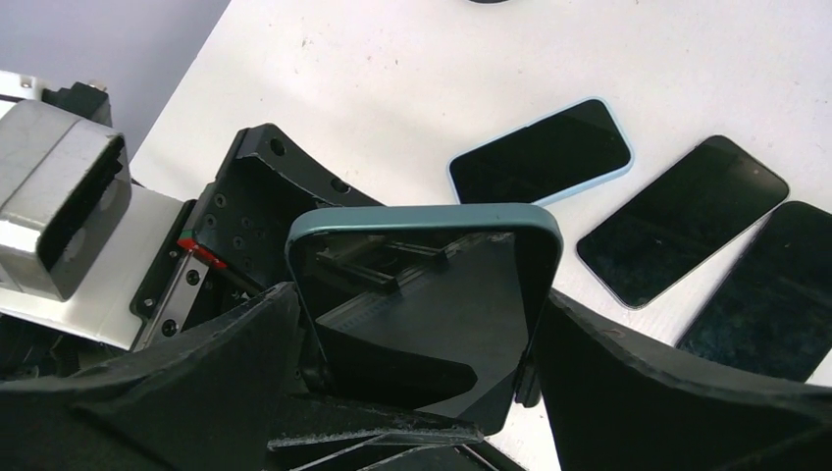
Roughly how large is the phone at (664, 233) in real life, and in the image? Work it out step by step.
Actual size: about 14.7 cm
Opposite edges: (604, 282), (756, 160)
Apparent size = sqrt((756 - 604)^2 + (282 - 160)^2) = 195 px
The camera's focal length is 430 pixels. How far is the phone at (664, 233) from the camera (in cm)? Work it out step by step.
Depth = focal length * actual size / apparent size = 430 * 14.7 / 195 = 32.4 cm
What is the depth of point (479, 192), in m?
0.389
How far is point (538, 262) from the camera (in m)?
0.108
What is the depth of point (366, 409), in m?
0.150
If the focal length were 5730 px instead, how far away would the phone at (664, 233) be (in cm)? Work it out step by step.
Depth = focal length * actual size / apparent size = 5730 * 14.7 / 195 = 432.0 cm
